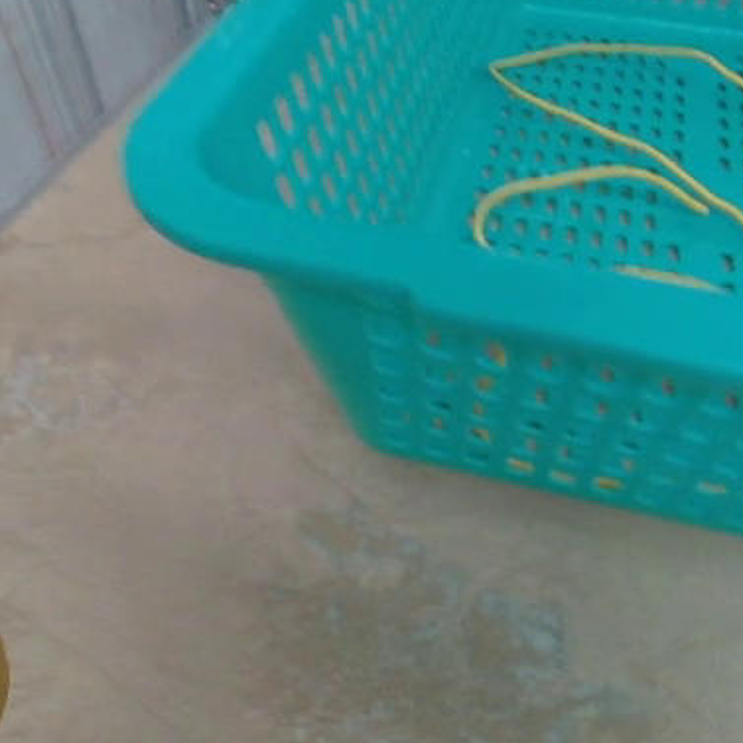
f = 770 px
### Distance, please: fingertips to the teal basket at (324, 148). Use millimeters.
135 mm in a straight line.

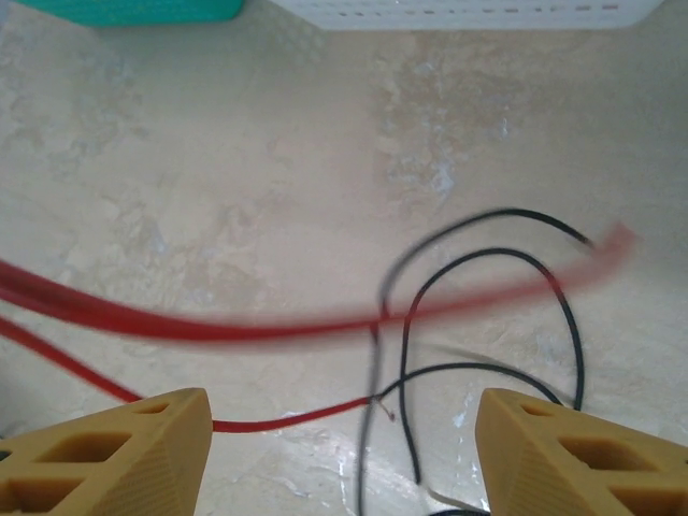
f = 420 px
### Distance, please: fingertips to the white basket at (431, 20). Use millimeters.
223 mm in a straight line.

